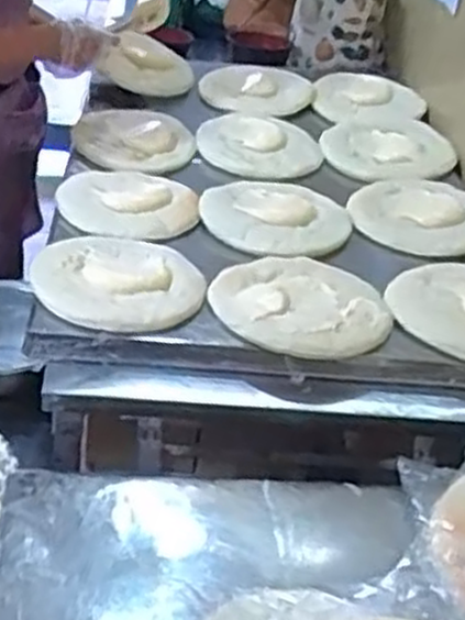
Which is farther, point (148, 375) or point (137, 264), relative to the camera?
point (137, 264)

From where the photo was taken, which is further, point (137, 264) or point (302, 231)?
point (302, 231)

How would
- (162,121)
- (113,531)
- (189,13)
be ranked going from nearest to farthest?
(113,531) → (162,121) → (189,13)

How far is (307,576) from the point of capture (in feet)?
2.575

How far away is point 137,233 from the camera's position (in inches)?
43.25

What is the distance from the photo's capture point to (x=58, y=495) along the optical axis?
832 millimetres

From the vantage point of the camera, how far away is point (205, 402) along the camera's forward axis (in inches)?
36.75

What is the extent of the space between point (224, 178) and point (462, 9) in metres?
0.500

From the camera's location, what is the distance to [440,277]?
1098 millimetres

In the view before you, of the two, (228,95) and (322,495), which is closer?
(322,495)

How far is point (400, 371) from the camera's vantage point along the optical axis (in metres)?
0.967

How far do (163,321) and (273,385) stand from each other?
136mm

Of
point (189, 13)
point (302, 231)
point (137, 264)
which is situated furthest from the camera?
point (189, 13)

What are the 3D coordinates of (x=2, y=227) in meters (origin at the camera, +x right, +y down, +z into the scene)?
(-0.395, -0.141, 1.417)

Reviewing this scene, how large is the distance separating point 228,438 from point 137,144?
0.515m

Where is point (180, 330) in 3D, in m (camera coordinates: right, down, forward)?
(-0.057, 0.021, 0.927)

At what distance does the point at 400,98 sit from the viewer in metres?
1.569

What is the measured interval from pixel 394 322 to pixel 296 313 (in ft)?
0.387

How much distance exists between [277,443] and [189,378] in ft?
0.552

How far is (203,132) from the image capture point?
4.493 ft

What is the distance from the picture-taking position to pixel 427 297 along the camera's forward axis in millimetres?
1050

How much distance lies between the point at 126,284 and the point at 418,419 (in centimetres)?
34.7

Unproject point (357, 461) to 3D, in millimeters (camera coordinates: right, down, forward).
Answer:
(142, 172, 1044)
